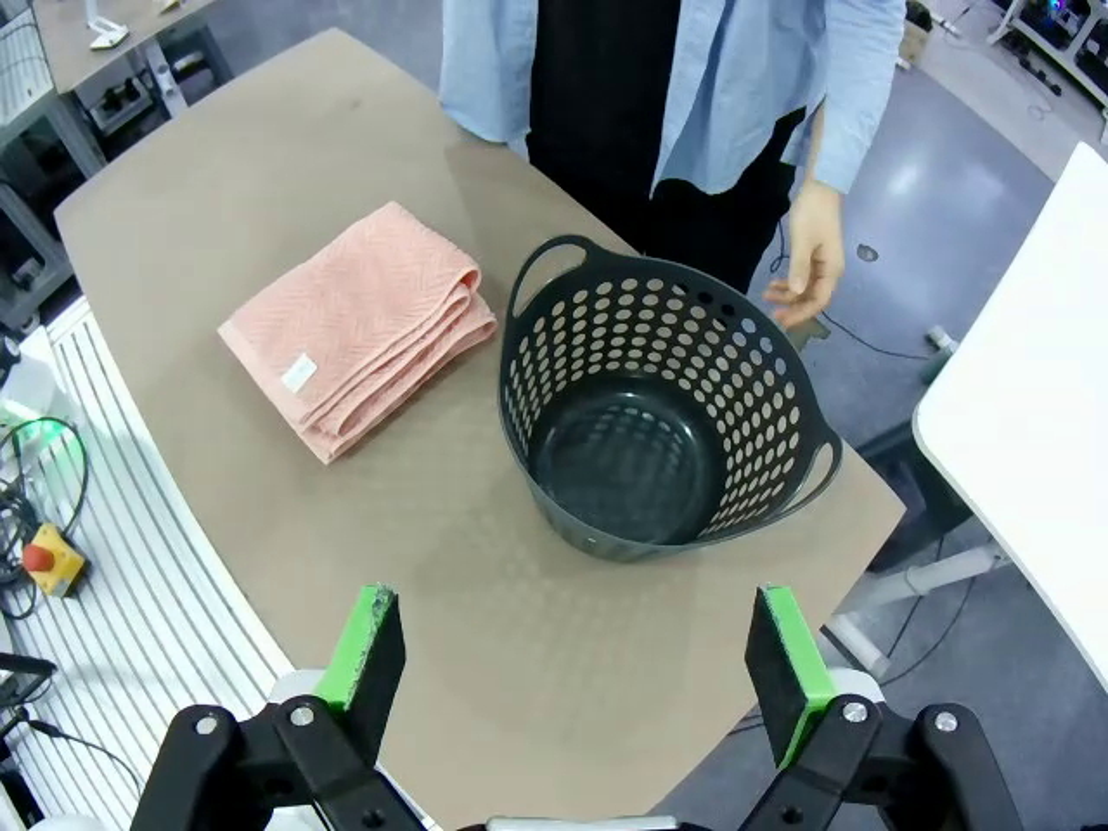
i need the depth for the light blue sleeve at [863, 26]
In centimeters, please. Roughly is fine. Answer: It's about 49 cm away.
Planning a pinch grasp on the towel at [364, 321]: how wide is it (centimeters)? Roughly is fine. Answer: I'd estimate 26 cm.
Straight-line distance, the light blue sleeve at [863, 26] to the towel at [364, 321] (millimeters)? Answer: roughly 612 mm
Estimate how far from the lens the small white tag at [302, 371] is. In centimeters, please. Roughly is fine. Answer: Depth: 61 cm.
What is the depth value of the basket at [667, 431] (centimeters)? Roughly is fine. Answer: It's roughly 66 cm from the lens.
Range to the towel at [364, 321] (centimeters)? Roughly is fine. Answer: I'd estimate 64 cm.
